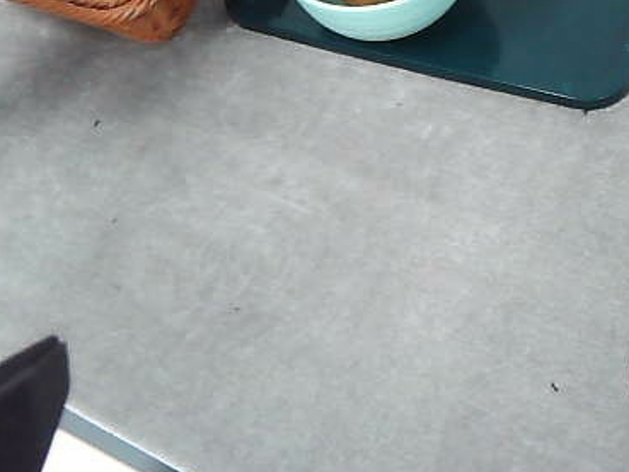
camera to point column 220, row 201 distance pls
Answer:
Looks like 44 cm.
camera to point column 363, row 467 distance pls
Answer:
Looks like 36 cm.
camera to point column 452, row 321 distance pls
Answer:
Looks like 38 cm.
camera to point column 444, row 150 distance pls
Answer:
Looks like 42 cm.
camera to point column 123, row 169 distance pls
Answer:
Looks like 47 cm.
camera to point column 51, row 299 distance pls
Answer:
Looks like 45 cm.
